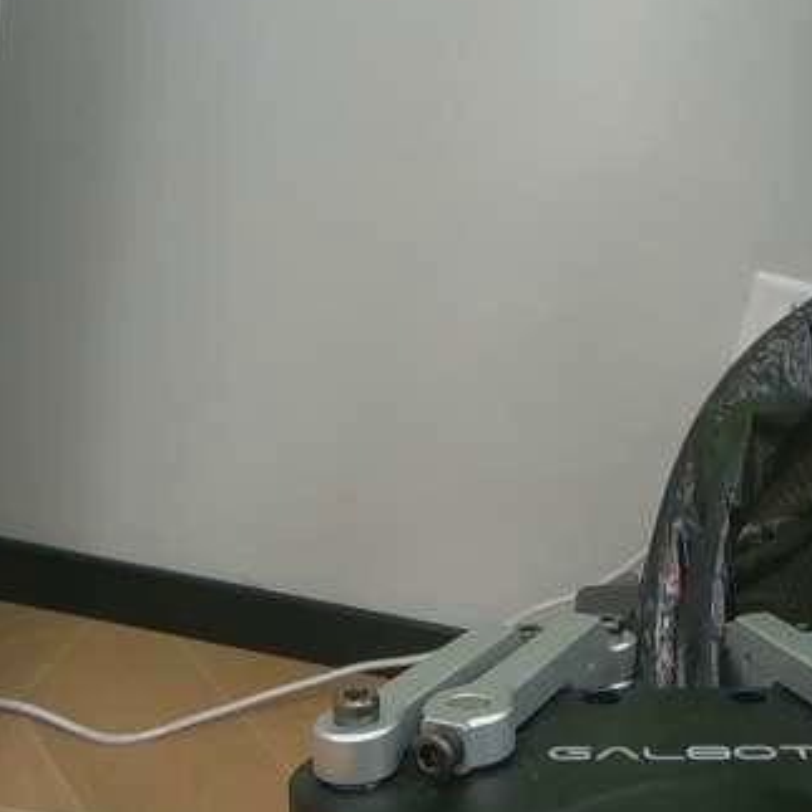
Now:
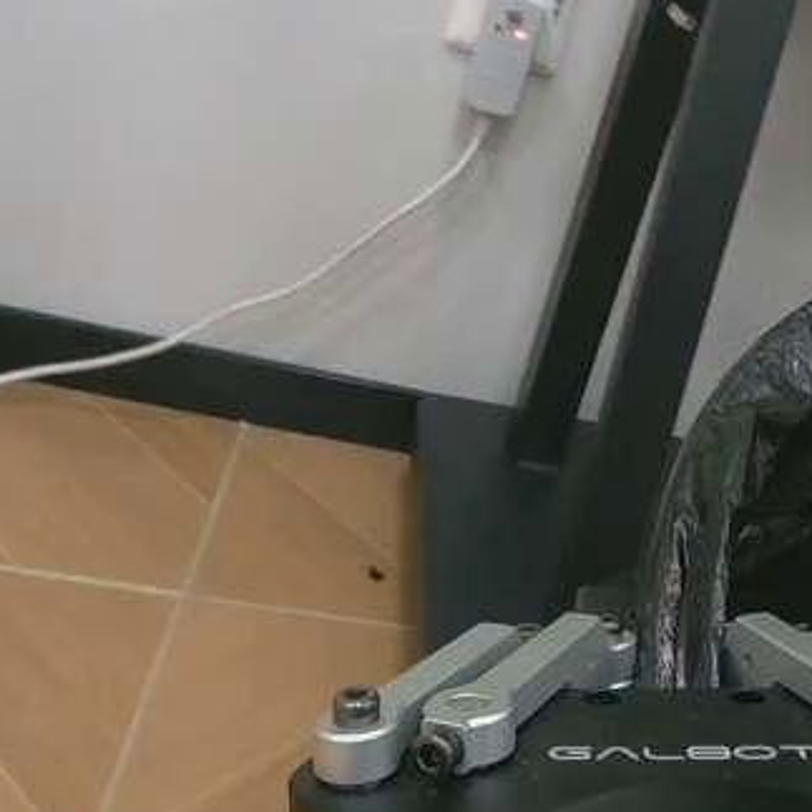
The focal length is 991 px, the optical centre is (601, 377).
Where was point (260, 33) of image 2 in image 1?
[570, 368]
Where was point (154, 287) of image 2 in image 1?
[464, 585]
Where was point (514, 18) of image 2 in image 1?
hidden
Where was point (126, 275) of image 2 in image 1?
[441, 575]
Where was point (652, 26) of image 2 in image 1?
out of view
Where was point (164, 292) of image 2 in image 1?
[472, 590]
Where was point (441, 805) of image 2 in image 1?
on the gripper
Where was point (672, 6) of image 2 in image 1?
out of view
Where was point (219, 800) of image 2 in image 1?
out of view
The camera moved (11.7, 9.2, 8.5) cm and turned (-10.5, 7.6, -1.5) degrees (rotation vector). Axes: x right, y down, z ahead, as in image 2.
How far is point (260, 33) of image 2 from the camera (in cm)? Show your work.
In image 1: (570, 368)
Lens distortion: small
Corrected for the turn = (570, 368) rotated by (10.5, -7.6, 1.5) degrees = (438, 180)
Shift in x = 438 − 260 = 178 px
Pixels from centre = 438 − 601 = -163 px
Depth = (focal length × move right − pixels from centre × move ahead) ÷ shift = (991 × 11.7 − (-163) × 8.5) ÷ 178 = (11594.7 − (-1385.5)) ÷ 178 = 12980.2 ÷ 178 = 72.9 cm
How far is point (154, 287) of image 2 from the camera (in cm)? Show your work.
In image 1: (464, 585)
Lens distortion: small
Corrected for the turn = (464, 585) rotated by (10.5, -7.6, 1.5) degrees = (328, 398)
Shift in x = 328 − 154 = 174 px
Pixels from centre = 328 − 601 = -273 px
Depth = (focal length × move right − pixels from centre × move ahead) ÷ shift = (991 × 11.7 − (-273) × 8.5) ÷ 174 = (11594.7 − (-2320.5)) ÷ 174 = 13915.2 ÷ 174 = 80.0 cm
